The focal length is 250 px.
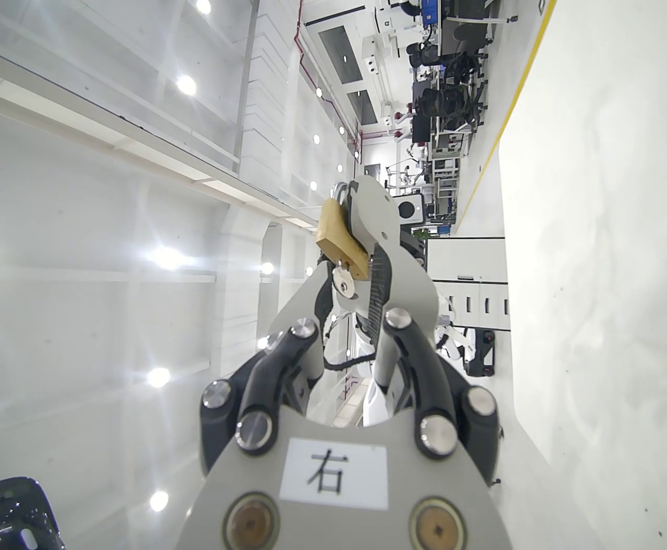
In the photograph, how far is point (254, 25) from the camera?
3770 mm

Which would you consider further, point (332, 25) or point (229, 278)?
point (332, 25)

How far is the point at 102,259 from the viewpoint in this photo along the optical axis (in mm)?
2462

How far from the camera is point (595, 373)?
9.02 inches

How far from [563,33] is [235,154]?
166.01 inches

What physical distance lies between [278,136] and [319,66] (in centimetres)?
252.4

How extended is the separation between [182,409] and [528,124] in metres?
4.305

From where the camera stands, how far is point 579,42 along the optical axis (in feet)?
0.732

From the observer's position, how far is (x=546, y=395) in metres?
0.340

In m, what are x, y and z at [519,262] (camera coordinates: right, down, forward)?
(0.330, -0.003, 0.444)

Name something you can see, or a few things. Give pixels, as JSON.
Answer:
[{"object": "silver key", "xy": [343, 284]}]

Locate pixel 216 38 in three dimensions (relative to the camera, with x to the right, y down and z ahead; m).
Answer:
(-1.719, -3.208, 3.339)

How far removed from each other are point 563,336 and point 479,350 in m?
3.679

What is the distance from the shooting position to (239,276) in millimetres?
3792

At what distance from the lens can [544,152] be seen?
32.8cm

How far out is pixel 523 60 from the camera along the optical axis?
6.376 ft

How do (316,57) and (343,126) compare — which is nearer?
(316,57)

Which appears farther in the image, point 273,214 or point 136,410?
point 273,214
